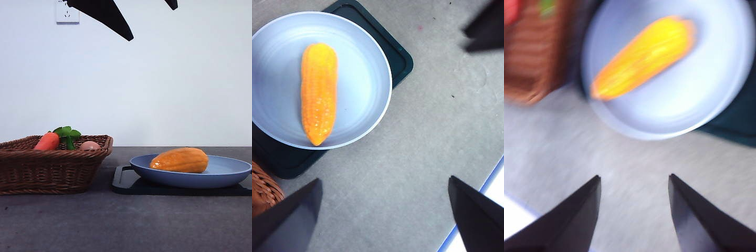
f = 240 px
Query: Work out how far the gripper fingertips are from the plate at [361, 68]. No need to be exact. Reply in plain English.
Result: The Euclidean distance from the gripper fingertips to the plate at [361, 68] is 27 centimeters.
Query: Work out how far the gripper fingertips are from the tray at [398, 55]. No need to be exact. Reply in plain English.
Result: The Euclidean distance from the gripper fingertips to the tray at [398, 55] is 31 centimeters.
